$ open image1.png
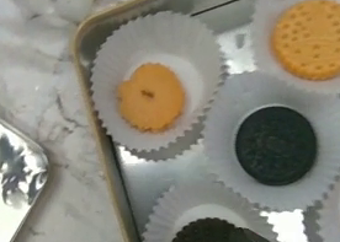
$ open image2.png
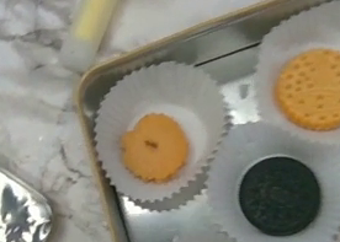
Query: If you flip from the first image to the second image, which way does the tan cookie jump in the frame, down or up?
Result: down
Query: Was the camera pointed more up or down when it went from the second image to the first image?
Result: down
